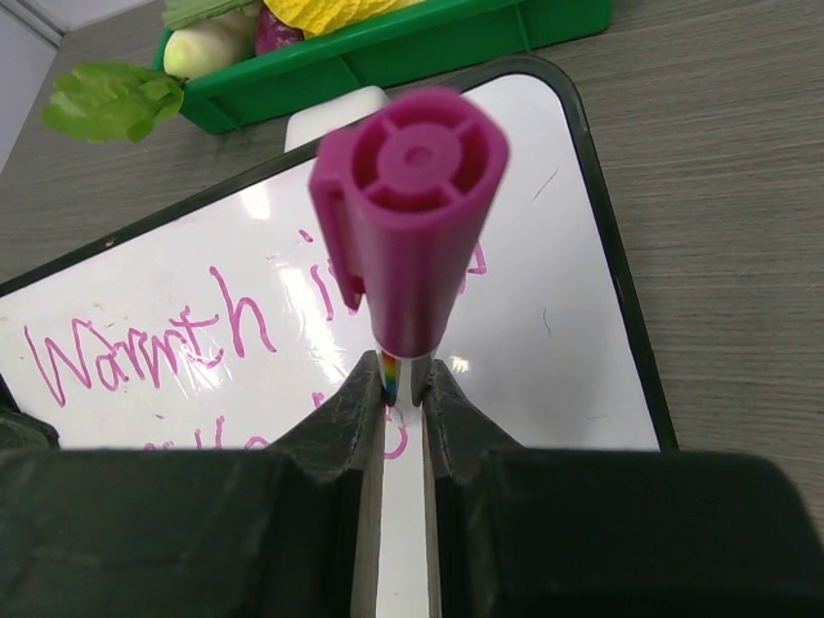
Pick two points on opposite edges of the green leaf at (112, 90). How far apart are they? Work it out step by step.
Real size ≈ 5.8 cm
Edge pixels: (112, 62), (112, 139)
Size in the image = 139 - 62 = 77 px
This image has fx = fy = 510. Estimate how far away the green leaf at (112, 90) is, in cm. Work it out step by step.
Depth = focal length × real size / size in the image = 510 × 5.8 / 77 = 38.4 cm
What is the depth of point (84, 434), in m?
0.247
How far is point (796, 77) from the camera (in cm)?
25.6
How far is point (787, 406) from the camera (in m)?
0.212
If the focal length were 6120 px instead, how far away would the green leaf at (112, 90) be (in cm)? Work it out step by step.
Depth = focal length × real size / size in the image = 6120 × 5.8 / 77 = 461.0 cm
